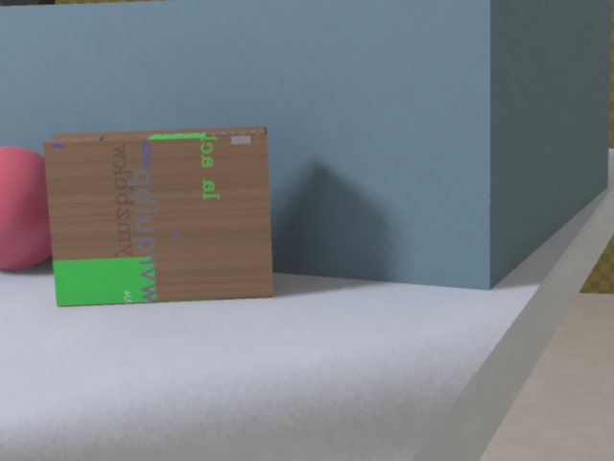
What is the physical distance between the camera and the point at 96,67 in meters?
0.508

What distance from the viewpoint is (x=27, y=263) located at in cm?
50.1

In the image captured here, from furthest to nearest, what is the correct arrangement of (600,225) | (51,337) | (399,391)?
(600,225), (51,337), (399,391)

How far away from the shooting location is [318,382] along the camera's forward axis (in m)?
0.345

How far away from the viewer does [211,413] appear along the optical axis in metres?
0.322

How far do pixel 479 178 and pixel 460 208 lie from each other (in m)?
0.015

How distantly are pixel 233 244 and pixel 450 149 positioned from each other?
0.095 metres

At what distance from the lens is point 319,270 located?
47.9 centimetres

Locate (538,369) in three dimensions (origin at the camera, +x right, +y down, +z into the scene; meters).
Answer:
(0.671, 0.401, 3.176)

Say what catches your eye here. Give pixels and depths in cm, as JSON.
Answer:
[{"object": "box", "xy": [159, 215], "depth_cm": 43.7}]

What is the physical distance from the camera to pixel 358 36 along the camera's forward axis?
0.450 meters

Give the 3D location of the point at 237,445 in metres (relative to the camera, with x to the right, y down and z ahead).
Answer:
(-0.019, 0.058, 0.299)

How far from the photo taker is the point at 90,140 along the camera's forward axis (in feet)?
1.412

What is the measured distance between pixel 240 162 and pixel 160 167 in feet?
0.103

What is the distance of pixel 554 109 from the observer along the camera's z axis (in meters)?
0.532

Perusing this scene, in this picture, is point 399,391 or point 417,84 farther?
point 417,84

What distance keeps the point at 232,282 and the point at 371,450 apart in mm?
164

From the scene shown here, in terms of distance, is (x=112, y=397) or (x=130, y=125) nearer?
(x=112, y=397)
